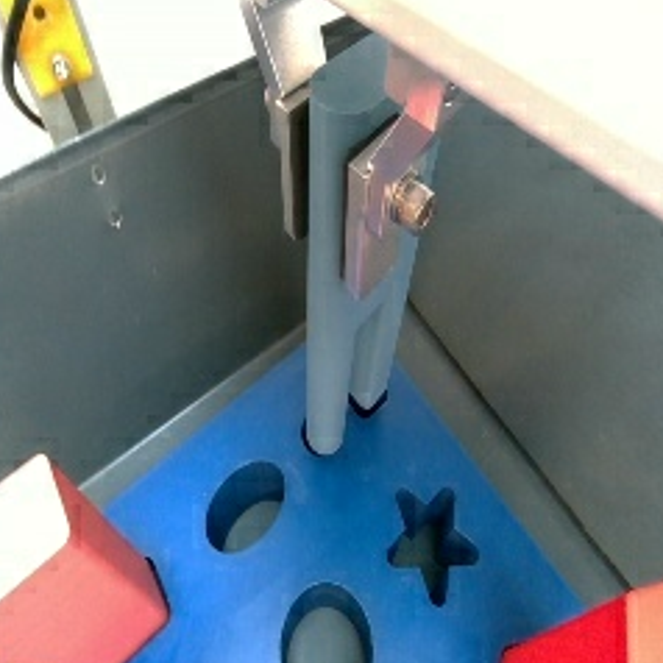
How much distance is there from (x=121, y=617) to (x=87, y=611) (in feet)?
0.074

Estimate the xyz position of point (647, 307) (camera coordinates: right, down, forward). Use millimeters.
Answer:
(183, -10, 255)

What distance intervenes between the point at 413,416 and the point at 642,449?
0.132 meters

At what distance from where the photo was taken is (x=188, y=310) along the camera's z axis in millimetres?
280

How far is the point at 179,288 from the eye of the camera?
272 millimetres

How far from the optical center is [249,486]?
0.256 metres

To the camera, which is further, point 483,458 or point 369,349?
point 483,458

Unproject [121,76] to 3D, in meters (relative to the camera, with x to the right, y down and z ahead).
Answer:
(-0.240, -0.219, 0.483)

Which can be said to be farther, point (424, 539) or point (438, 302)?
point (438, 302)

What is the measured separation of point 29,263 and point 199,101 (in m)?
0.110

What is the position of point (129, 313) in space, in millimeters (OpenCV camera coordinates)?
(-122, -8, 259)

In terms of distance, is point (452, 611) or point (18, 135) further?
point (18, 135)

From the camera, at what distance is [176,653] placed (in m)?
0.199

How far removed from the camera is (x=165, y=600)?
20.9 cm

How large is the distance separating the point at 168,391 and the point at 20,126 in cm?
24.4

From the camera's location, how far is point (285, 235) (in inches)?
11.90

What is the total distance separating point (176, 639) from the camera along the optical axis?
0.202 m

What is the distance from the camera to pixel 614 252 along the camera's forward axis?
0.872 ft

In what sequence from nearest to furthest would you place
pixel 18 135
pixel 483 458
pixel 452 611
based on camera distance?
pixel 452 611 → pixel 483 458 → pixel 18 135

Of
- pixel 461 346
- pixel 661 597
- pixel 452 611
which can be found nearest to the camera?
pixel 661 597

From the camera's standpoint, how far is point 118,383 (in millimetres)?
271

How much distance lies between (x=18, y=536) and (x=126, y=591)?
0.055m

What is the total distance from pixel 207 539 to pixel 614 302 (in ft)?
0.840
